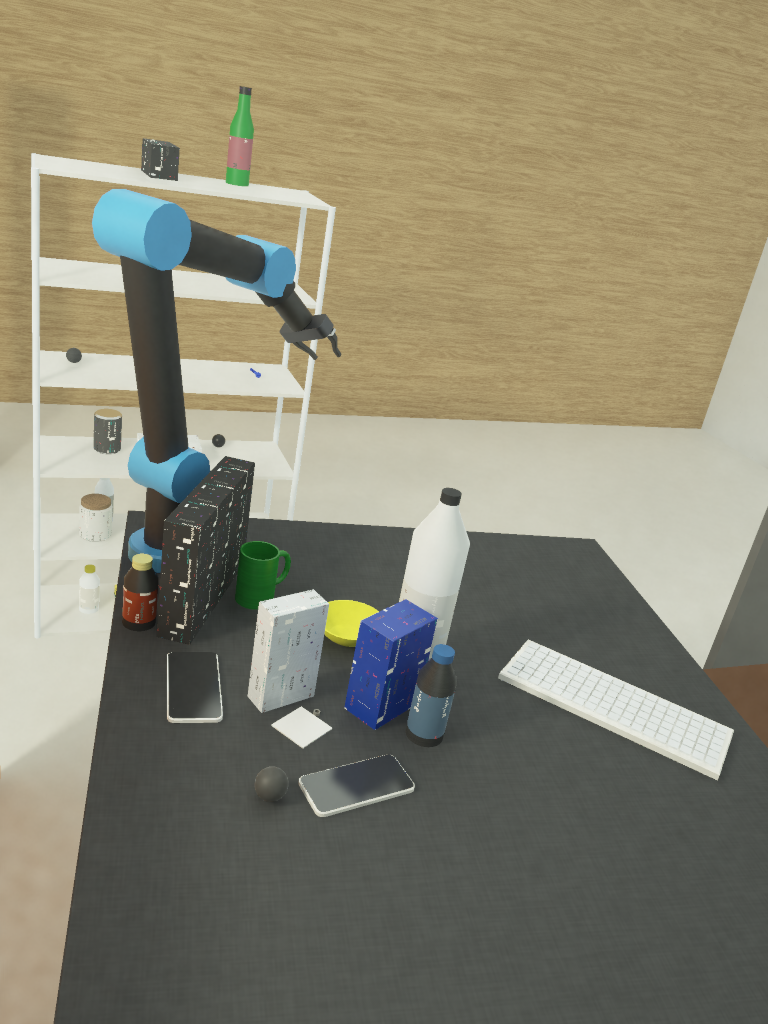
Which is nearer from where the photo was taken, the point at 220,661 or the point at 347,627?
the point at 220,661

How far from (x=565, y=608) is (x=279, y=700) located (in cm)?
65.2

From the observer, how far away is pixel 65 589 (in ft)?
8.783

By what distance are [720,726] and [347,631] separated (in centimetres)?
61.8

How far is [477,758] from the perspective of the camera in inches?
48.96

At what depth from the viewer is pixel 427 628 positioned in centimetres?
125.4

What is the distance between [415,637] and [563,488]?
3.020 metres

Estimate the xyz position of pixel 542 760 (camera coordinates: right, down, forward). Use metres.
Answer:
(0.230, 0.360, 1.264)

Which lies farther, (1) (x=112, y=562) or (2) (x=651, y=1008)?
(1) (x=112, y=562)

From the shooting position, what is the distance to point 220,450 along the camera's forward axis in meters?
2.580

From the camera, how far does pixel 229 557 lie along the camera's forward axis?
1.496m

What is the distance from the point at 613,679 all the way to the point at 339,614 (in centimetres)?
47.3

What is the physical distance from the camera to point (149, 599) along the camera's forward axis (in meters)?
1.361

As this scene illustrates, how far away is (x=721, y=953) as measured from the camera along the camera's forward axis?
101.2cm

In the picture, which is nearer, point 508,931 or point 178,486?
point 508,931

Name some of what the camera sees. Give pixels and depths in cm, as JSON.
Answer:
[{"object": "phone", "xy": [193, 688], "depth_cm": 126.4}, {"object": "bottle", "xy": [437, 563], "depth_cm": 129.8}]

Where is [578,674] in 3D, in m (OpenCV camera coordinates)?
(0.323, 0.270, 1.447)

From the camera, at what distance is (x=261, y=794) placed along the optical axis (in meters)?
1.085
